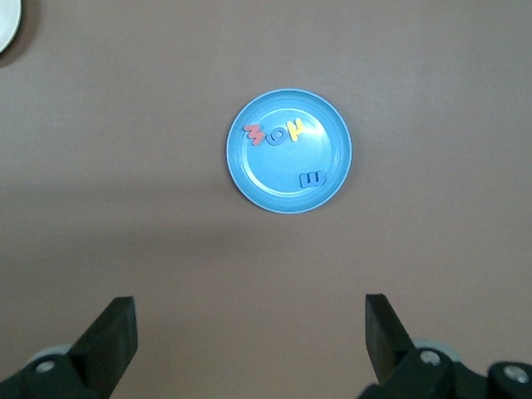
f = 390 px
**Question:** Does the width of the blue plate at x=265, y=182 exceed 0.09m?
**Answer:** Yep.

